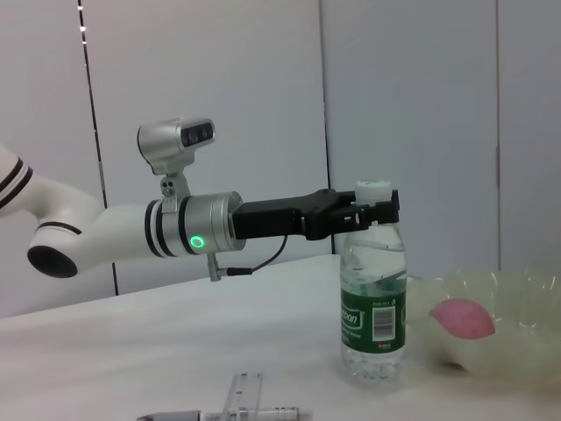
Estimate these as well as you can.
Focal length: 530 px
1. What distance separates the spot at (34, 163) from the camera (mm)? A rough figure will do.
820
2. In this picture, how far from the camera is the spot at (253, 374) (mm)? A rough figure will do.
545
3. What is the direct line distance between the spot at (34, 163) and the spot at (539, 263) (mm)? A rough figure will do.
720
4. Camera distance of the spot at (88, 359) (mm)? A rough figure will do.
618
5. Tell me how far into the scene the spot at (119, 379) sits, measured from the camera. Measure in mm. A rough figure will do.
559
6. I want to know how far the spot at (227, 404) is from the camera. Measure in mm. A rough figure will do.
488
